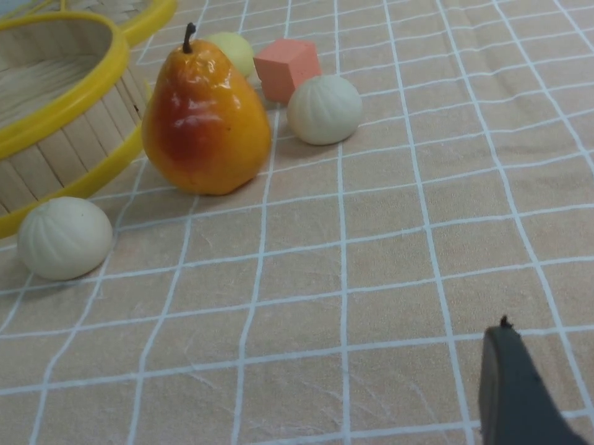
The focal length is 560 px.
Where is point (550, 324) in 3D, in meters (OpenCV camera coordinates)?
(0.115, 0.046, 0.247)

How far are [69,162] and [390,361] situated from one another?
0.265m

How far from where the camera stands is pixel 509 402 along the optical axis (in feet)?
0.277

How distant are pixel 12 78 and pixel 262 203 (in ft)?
0.924

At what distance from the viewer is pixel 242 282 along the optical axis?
0.316 meters

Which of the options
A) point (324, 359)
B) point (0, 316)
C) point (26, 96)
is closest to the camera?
point (324, 359)

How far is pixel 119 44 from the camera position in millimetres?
429

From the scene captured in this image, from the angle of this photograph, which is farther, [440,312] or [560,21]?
[560,21]

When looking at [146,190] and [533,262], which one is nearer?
[533,262]

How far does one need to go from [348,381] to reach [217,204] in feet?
0.543

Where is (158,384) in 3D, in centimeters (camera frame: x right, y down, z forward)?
(-6.7, 7.9, 27.9)

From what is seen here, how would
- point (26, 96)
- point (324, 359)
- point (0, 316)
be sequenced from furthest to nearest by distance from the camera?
point (26, 96) > point (0, 316) > point (324, 359)

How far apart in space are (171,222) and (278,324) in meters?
0.123

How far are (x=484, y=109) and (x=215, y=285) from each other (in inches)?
8.59

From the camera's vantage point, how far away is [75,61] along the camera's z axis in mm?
507

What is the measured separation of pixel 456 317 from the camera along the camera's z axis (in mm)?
262

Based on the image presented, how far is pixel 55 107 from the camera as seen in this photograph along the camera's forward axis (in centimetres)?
37.9

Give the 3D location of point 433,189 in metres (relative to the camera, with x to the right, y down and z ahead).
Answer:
(0.082, -0.020, 0.333)

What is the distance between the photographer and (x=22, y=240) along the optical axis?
1.125ft

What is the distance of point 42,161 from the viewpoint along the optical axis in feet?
1.264

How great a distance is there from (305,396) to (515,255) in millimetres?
128

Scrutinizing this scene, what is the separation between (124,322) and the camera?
0.315 m

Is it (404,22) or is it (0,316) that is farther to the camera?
(404,22)
